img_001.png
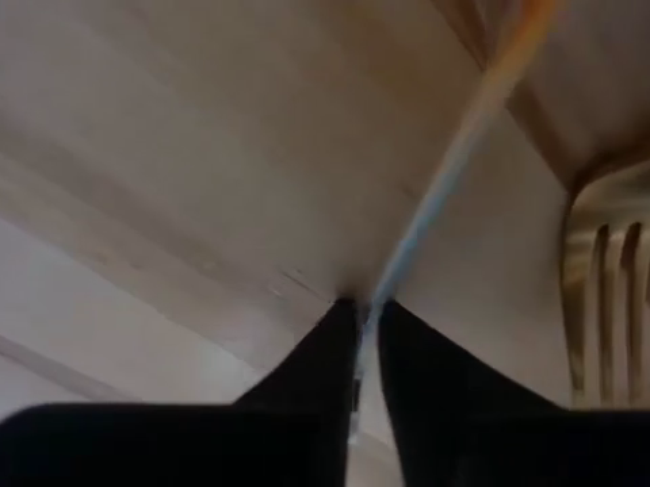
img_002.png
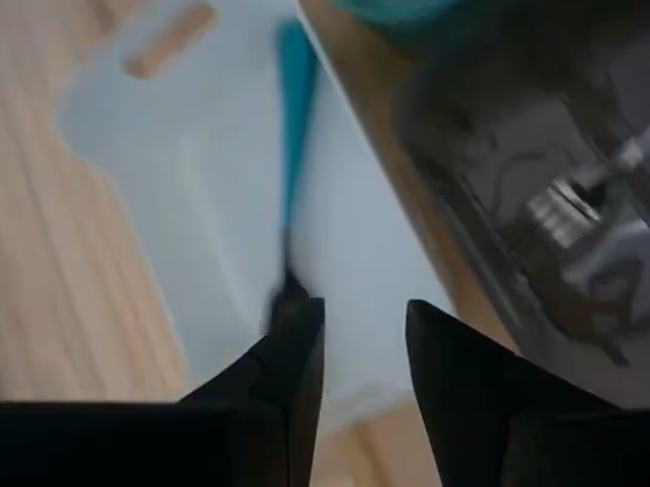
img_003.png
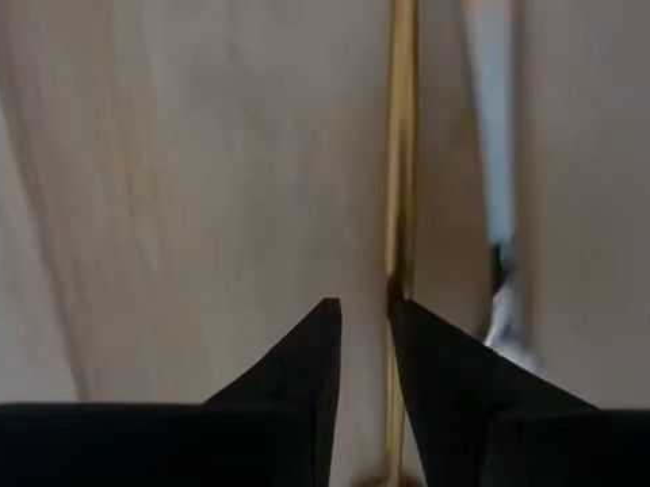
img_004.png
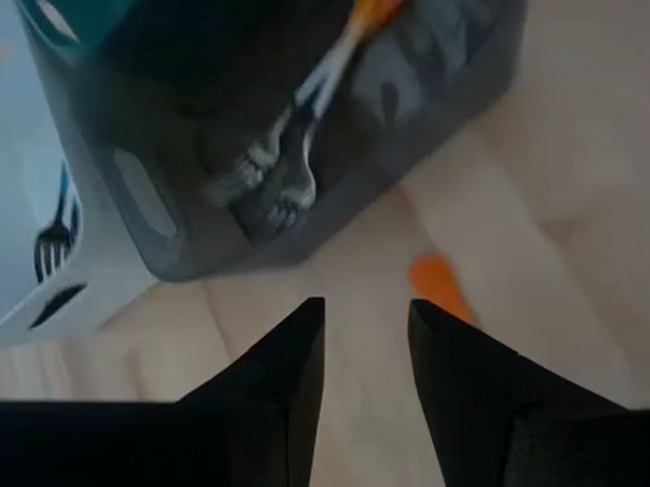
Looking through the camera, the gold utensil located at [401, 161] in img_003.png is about 0.105 m away.
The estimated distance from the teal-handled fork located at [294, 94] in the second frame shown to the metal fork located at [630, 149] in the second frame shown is 0.163 m.
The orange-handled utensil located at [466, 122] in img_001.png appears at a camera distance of 0.072 m.
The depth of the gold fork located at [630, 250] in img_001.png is 0.083 m.
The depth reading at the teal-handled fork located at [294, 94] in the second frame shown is 0.241 m.
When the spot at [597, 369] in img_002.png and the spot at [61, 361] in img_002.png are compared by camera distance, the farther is the spot at [61, 361] in img_002.png.
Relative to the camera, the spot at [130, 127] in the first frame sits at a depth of 0.075 m.
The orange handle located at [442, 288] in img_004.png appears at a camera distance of 0.214 m.
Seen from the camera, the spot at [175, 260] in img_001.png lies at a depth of 0.089 m.
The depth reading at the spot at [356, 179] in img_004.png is 0.241 m.
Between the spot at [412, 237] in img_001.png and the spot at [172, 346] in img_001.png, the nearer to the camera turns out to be the spot at [412, 237] in img_001.png.
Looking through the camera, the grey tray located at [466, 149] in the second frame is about 0.209 m away.
